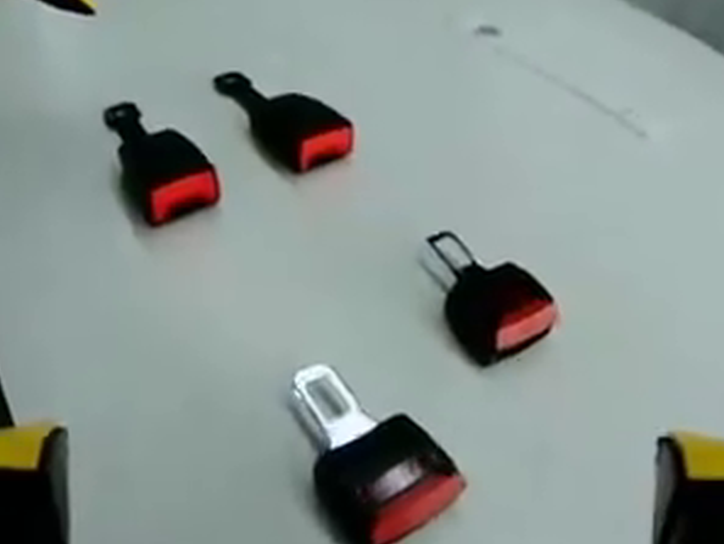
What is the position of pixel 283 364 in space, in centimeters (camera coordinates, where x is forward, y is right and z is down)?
(24.8, -3.8, 4.6)

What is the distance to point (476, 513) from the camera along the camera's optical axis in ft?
0.685

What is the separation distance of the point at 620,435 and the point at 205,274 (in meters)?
0.243

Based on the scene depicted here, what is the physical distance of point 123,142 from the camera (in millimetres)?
344

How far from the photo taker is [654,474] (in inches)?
8.91

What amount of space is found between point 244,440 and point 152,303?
0.303 feet

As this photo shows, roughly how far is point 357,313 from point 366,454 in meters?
0.092

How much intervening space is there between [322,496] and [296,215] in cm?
17.6

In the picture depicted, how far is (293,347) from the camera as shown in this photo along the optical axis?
0.840ft

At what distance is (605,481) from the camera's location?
8.78 inches

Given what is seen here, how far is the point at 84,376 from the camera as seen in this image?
22.3 cm

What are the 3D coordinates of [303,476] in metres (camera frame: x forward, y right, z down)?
(0.212, -0.024, 0.090)

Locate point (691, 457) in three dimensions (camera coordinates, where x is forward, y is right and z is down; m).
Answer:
(0.088, 0.069, 0.041)

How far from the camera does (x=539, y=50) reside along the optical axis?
585 mm

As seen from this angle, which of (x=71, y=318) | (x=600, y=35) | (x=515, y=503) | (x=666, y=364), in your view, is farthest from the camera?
(x=600, y=35)

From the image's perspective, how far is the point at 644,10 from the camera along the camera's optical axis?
87.8cm

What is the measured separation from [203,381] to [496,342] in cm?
14.3

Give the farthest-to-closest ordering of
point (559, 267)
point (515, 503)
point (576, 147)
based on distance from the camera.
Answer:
1. point (576, 147)
2. point (559, 267)
3. point (515, 503)

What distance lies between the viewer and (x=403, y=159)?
0.375 meters

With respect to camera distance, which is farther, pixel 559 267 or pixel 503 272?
pixel 559 267

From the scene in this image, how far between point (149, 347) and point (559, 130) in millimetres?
392

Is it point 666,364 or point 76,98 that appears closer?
point 666,364

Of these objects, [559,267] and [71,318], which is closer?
[71,318]
